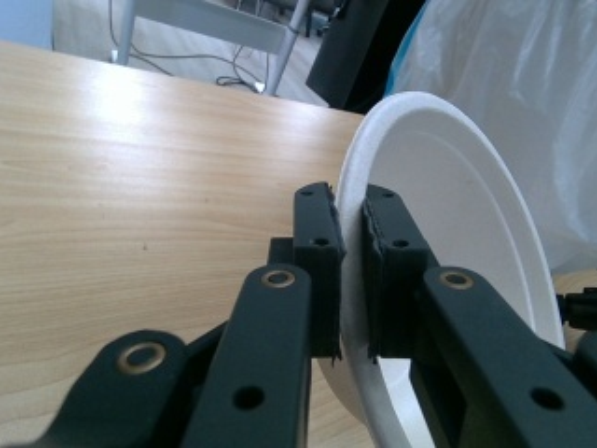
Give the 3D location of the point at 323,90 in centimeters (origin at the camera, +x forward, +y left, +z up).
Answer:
(231.6, -14.7, 76.5)

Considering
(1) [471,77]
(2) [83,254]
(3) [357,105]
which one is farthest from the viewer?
(3) [357,105]

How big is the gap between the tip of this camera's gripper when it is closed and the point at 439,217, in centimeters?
11.6

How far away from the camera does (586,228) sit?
0.264 m

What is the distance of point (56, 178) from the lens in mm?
295

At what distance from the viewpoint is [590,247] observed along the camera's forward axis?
0.884 ft

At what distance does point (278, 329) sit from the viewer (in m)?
0.062

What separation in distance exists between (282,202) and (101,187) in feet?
0.503

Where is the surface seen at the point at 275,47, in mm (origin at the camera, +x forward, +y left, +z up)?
(2116, 119, 920)

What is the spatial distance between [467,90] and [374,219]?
24.0cm

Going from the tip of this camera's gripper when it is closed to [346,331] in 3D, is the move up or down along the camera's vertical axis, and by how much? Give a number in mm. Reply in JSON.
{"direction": "down", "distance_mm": 29}

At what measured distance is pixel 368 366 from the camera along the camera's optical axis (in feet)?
0.299

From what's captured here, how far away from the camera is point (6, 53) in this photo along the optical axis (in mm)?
395

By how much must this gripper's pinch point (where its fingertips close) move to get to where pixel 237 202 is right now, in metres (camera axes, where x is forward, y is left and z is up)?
(0.251, 0.062, 0.014)

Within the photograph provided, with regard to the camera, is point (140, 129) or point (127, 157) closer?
point (127, 157)

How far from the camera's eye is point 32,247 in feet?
0.804

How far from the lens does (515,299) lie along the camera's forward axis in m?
0.197

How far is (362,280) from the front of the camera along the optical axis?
97 millimetres

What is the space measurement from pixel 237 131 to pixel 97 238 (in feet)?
0.757

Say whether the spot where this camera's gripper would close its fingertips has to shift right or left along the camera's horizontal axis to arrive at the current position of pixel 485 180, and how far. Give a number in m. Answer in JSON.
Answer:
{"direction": "right", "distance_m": 0.086}

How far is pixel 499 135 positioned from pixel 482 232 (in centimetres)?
10.6

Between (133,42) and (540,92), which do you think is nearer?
(540,92)

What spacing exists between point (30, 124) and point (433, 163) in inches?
12.32

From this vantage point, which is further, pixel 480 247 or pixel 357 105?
pixel 357 105

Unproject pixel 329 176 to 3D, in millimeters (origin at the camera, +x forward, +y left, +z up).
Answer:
(463, -36, 54)

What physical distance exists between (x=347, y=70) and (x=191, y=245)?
6.431 ft

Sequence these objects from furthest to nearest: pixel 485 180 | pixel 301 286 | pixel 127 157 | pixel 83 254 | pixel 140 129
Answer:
pixel 140 129
pixel 127 157
pixel 83 254
pixel 485 180
pixel 301 286
